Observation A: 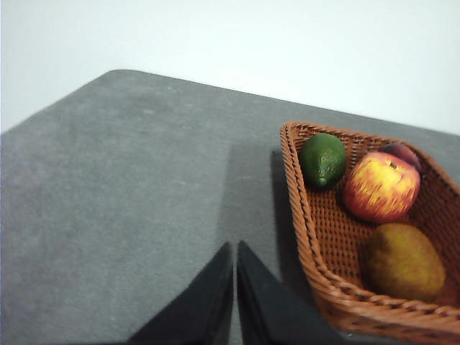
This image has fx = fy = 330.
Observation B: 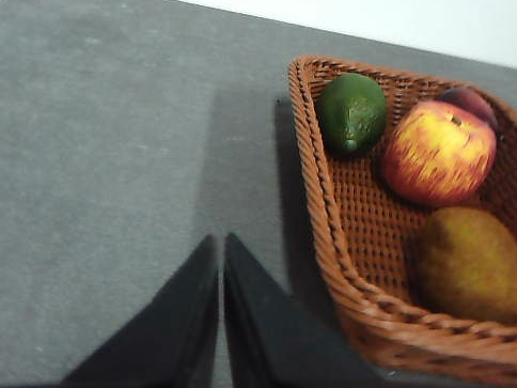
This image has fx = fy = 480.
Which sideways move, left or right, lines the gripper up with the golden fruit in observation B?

right

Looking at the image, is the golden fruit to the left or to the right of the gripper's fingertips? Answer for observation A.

right

